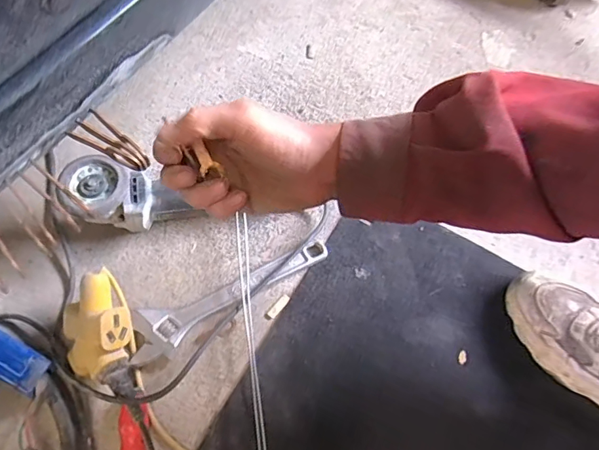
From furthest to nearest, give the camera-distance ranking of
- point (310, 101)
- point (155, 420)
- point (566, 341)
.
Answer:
point (310, 101), point (566, 341), point (155, 420)

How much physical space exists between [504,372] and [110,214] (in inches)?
20.44

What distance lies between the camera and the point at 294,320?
571 millimetres

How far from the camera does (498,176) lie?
0.269 m

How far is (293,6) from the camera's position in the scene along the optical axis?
2.642ft

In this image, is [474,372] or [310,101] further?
[310,101]

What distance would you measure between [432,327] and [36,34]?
54.3 centimetres

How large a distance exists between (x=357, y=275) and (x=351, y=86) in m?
0.330

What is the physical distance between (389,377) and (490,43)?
625 mm

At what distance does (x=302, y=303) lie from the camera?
58.3cm

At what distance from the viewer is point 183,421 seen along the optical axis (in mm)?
505

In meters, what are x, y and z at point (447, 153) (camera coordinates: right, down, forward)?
(0.084, -0.043, 0.269)

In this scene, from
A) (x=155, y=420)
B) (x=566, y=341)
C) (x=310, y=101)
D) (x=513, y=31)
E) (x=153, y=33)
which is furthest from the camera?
(x=513, y=31)

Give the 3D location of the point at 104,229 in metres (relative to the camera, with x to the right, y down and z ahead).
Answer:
(-0.271, 0.005, 0.574)

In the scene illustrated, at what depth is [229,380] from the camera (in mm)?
533

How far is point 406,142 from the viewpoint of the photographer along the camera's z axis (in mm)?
286

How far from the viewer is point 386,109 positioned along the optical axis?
74.6cm

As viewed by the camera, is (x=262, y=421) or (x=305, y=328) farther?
(x=305, y=328)

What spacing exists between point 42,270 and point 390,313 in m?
0.460

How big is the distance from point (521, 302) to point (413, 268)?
0.125m

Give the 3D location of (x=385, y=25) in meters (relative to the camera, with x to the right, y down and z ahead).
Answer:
(0.153, -0.370, 0.820)

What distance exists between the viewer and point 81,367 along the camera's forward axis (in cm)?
47.9
